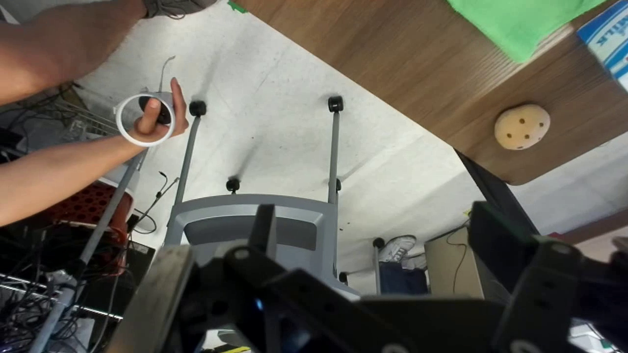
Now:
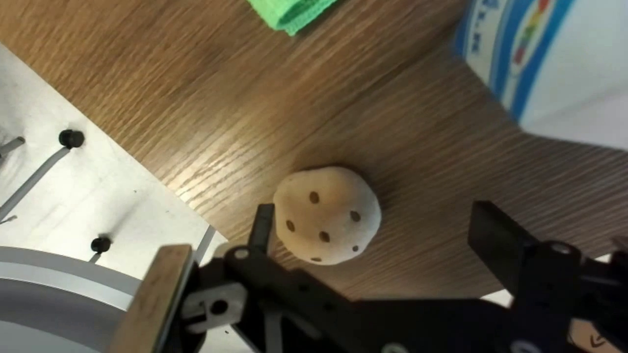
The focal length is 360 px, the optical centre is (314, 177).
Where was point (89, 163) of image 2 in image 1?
[213, 124]
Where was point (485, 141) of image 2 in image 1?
[601, 76]
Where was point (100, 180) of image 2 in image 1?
[223, 136]
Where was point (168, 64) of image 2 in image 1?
[445, 79]
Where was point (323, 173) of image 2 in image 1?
[523, 108]
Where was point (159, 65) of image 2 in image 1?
[440, 80]
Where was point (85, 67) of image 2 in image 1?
[402, 89]
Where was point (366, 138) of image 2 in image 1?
[540, 88]
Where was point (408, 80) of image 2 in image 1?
[565, 60]
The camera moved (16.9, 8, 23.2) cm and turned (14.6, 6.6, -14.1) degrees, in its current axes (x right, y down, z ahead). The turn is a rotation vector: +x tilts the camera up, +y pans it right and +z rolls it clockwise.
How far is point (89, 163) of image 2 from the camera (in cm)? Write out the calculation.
Match in image 1: (213, 124)
Lens distortion: small
Without the rotation = (213, 124) rotated by (-14.6, -6.6, 14.1) degrees = (174, 186)
Parallax in x = 174 - 89 = 85 px
Pixels from centre = 174 - 314 = -140 px
Depth = (focal length * move right - pixels from centre * move ahead) / parallax = (360 * 16.9 - (-140) * 23.2) / 85 = (6084 - (-3248)) / 85 = 9332 / 85 = 109.8 cm
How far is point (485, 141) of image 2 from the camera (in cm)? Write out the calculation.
Match in image 1: (601, 76)
Lens distortion: small
Without the rotation = (601, 76) rotated by (-14.6, -6.6, 14.1) degrees = (539, 234)
Parallax in y = 234 - 141 = 93 px
Pixels from centre = 234 - 177 = 57 px
Depth = (focal length * move down - pixels from centre * move ahead) / parallax = (360 * 8 - 57 * 23.2) / 93 = (2880 - 1322.4) / 93 = 1557.6 / 93 = 16.7 cm
